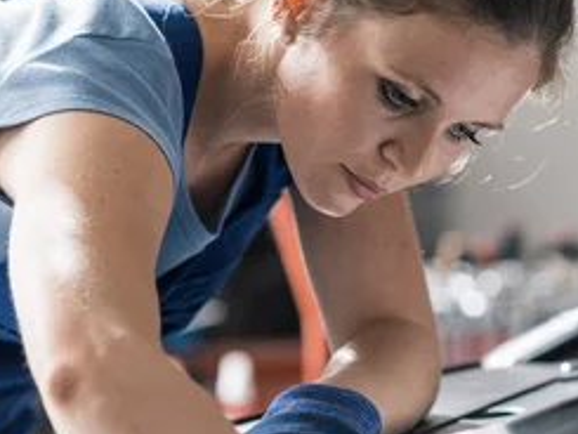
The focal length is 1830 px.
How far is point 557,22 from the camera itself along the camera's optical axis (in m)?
1.29

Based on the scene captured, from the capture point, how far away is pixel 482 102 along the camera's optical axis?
1.24 m

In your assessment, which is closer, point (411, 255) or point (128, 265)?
point (128, 265)

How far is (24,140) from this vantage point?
1128 millimetres

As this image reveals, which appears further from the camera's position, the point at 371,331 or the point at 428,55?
the point at 371,331

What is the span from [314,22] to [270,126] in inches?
3.9

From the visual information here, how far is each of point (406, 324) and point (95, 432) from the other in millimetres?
565

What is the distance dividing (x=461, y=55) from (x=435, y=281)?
2.59 m

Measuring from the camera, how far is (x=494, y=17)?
1.23 m

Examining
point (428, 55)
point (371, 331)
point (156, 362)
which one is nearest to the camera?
point (156, 362)

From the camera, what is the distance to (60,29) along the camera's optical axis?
1.19m

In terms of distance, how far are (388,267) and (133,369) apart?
58 cm

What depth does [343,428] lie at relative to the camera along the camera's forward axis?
1211 mm

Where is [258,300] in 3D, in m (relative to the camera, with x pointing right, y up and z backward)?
(-0.08, -0.21, -4.59)

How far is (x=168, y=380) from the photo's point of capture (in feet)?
3.26

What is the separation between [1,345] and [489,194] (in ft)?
16.3

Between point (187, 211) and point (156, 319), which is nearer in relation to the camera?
point (156, 319)

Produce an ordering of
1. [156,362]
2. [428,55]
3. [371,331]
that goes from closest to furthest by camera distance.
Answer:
[156,362] → [428,55] → [371,331]

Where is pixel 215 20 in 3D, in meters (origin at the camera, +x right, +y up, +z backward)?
(-0.05, 0.14, -1.31)

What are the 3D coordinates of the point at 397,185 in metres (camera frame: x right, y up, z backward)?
(0.08, 0.02, -1.29)

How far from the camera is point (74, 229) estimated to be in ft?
3.42

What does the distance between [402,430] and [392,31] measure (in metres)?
0.32

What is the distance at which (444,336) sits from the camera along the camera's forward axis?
364 cm
